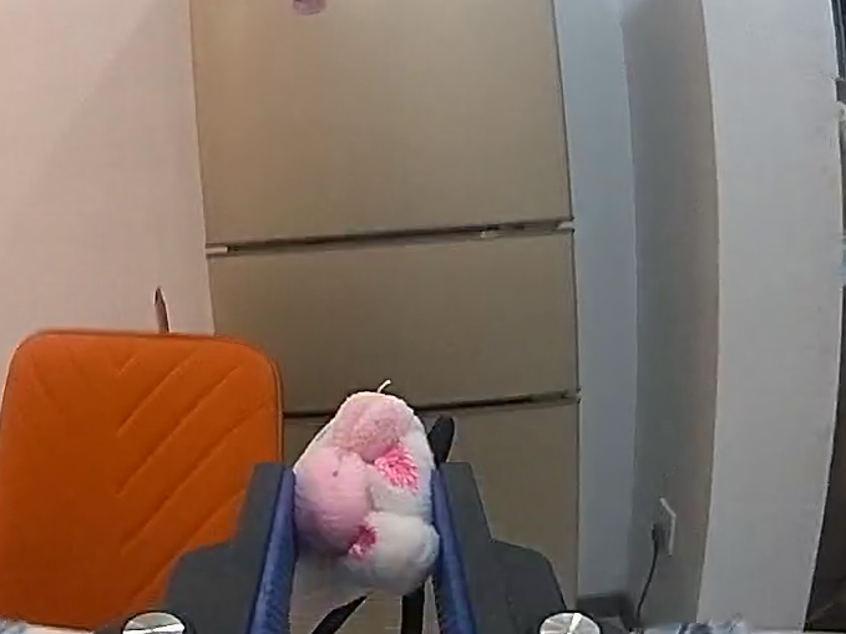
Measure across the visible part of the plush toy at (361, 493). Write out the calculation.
True size ≈ 2.1 cm
Edge pixels: (296, 497), (430, 490)
Apparent size = √((430 - 296)² + (497 - 490)²) = 134 px
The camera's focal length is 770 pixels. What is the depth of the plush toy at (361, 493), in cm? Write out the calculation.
Distance = focal length × true size / apparent size = 770 × 2.1 / 134 = 12.1 cm
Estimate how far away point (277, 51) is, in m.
1.039
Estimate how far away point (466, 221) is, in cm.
105.2
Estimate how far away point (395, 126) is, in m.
1.042
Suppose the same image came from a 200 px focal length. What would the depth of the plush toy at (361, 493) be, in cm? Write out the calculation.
Distance = focal length × true size / apparent size = 200 × 2.1 / 134 = 3.1 cm
